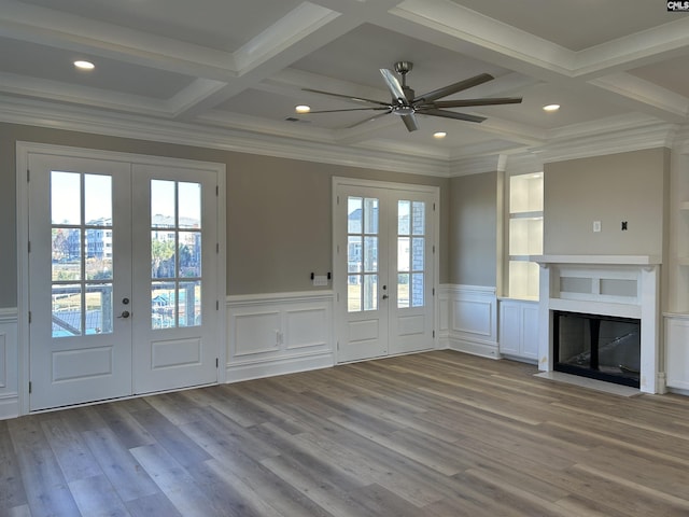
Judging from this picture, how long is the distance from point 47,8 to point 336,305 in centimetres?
417

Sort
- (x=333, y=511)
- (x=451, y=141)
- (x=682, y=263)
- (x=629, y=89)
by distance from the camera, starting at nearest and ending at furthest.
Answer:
(x=333, y=511) → (x=629, y=89) → (x=682, y=263) → (x=451, y=141)

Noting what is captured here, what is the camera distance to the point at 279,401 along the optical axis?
4.83 metres

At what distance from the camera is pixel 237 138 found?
5.42m

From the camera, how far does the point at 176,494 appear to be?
3002mm

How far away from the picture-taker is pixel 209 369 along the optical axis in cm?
536

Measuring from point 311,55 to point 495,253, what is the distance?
4037 millimetres

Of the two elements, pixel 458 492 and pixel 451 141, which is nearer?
pixel 458 492

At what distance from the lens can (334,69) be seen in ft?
13.0

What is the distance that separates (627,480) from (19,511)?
3.55 meters

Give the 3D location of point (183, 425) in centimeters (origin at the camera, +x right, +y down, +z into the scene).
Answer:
(-130, 136, 416)

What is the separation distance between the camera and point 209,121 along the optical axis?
5.05 metres

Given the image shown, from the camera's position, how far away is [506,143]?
6.27 meters

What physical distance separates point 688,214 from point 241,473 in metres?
4.94

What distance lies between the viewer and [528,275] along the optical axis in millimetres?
7094

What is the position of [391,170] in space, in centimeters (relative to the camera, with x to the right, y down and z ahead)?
(61, -115, 671)

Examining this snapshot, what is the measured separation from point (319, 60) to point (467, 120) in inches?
47.7

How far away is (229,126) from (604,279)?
4.28 metres

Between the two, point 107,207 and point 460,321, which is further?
point 460,321

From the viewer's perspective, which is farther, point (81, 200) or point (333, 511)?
point (81, 200)

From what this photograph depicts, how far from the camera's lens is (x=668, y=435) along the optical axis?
3943mm

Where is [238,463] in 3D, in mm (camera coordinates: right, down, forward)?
(-711, 1375, 3441)

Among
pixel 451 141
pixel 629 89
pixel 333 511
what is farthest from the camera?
pixel 451 141
